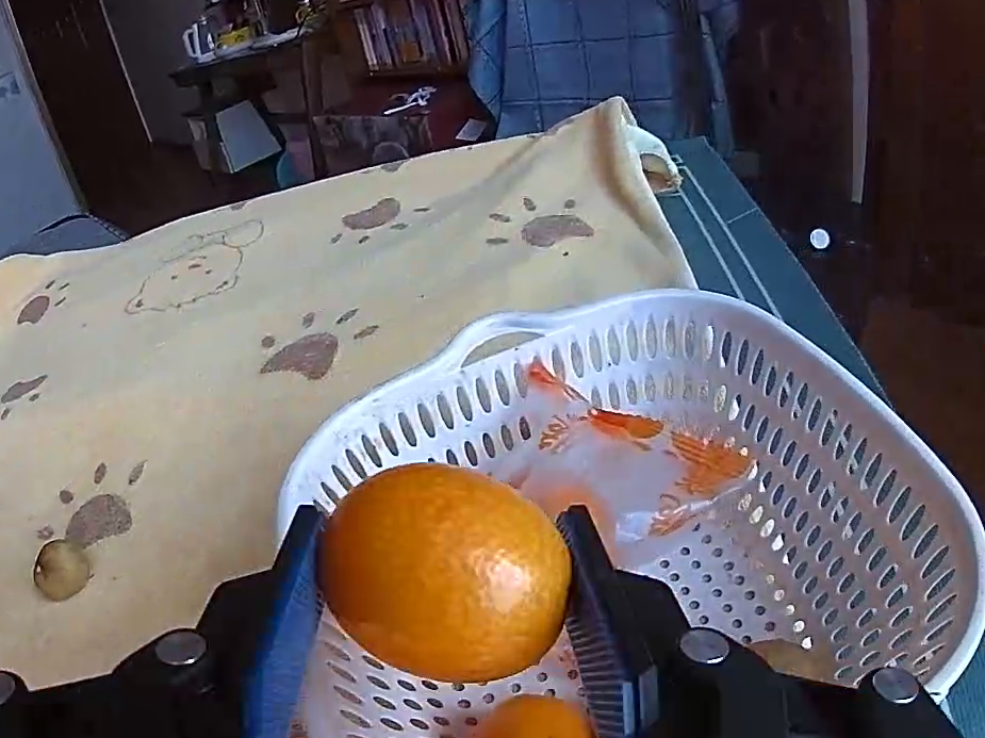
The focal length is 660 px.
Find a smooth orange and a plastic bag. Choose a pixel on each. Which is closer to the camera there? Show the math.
Smooth orange: at (441, 568), depth ≈ 9.8 cm
Plastic bag: at (642, 477), depth ≈ 18.0 cm
Comparison: 9.8 < 18.0
Closer to the camera: smooth orange
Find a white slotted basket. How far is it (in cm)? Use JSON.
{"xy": [849, 548], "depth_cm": 16.1}
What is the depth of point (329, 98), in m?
2.206
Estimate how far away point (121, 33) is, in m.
4.439
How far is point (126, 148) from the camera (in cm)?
476.7
